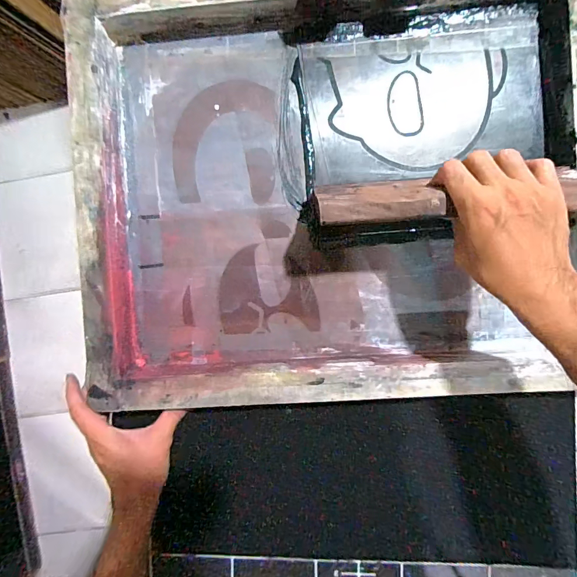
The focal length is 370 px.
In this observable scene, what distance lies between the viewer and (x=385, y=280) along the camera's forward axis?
437 mm

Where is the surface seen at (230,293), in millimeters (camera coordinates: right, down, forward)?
(-69, 5, 440)

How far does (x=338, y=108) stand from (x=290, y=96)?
0.058 meters

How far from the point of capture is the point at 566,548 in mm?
450

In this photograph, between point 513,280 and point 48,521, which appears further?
point 48,521

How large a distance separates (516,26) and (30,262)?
1.479 metres

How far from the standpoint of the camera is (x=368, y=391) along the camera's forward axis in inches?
16.11

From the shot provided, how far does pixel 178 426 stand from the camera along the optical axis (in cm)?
44.4

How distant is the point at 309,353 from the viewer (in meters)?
0.445

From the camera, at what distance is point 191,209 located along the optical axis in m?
0.433

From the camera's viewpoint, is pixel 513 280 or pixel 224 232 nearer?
pixel 513 280

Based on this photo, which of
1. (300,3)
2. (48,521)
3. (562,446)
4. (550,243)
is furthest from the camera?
(48,521)

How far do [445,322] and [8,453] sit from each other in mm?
1506

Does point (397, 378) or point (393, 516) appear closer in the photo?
point (397, 378)

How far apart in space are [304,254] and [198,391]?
0.195 m

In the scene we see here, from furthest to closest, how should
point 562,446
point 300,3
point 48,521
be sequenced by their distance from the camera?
point 48,521 → point 562,446 → point 300,3

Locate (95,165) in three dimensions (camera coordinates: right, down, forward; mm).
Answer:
(-212, -136, 399)

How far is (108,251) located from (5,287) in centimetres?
116.2

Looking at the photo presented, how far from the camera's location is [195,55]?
42.3 centimetres

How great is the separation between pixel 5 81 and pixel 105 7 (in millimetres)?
1141

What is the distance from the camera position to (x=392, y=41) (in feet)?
1.343

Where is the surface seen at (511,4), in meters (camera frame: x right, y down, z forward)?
(0.252, -0.321, 0.395)

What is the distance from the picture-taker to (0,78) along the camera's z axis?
1.161m
